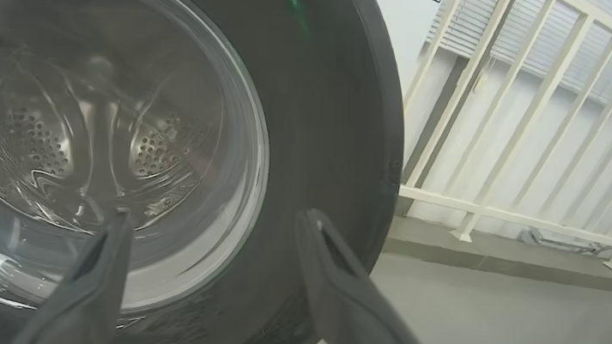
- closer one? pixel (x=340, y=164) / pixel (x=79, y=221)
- Pixel (x=340, y=164).
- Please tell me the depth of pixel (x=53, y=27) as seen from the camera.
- 307 millimetres.
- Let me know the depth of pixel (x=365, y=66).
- 286 millimetres.
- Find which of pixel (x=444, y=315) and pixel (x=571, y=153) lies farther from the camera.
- Pixel (x=571, y=153).
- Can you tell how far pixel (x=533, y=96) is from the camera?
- 1636 millimetres.
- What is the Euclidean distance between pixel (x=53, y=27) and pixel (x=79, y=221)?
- 200 millimetres.
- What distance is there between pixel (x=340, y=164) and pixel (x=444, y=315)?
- 1143 millimetres.
